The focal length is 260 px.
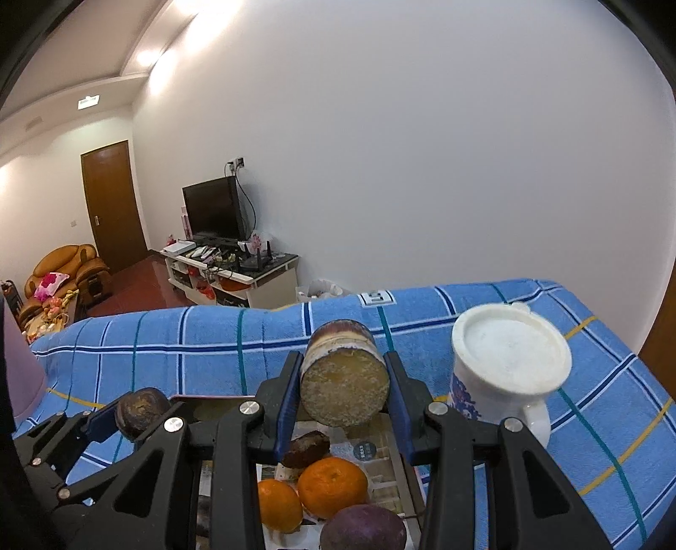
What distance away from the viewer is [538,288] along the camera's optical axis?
0.282m

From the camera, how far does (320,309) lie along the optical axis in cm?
27.9

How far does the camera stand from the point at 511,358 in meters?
0.151

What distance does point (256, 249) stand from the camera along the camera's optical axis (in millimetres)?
1516

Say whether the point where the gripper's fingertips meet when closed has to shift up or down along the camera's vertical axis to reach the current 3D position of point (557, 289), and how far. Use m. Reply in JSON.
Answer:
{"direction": "up", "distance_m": 0.040}

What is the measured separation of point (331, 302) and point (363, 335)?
0.577ft

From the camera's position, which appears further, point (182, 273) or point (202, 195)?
point (182, 273)

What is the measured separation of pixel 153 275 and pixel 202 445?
3.663 m

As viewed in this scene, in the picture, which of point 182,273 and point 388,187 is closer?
point 388,187

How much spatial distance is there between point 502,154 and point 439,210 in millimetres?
375

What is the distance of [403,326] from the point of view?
0.263 m

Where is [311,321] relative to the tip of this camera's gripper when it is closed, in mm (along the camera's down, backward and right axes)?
(-6, -138, -32)

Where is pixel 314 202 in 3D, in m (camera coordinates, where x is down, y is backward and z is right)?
(-0.485, -1.344, -0.144)

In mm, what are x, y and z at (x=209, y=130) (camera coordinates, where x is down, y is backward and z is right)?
(-1271, -1564, -1040)

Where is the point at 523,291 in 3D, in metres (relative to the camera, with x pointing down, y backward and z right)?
(-0.001, -0.284, 0.242)

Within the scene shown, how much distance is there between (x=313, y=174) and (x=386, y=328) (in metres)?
1.215

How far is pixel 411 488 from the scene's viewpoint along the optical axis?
147mm

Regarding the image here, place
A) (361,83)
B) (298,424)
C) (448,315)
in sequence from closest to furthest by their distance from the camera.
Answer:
(298,424) < (448,315) < (361,83)

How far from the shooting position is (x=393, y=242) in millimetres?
1198

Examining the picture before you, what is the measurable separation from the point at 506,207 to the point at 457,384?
0.965 meters

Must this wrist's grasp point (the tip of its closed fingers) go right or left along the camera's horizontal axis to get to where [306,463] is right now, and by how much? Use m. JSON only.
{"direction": "left", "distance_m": 0.026}

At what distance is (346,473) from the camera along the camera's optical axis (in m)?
0.142

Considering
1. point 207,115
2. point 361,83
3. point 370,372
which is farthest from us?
point 207,115

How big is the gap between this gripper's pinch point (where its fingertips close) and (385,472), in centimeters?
11.8

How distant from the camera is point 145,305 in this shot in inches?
82.33

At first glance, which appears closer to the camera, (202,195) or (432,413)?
(432,413)

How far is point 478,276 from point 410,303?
91.7cm
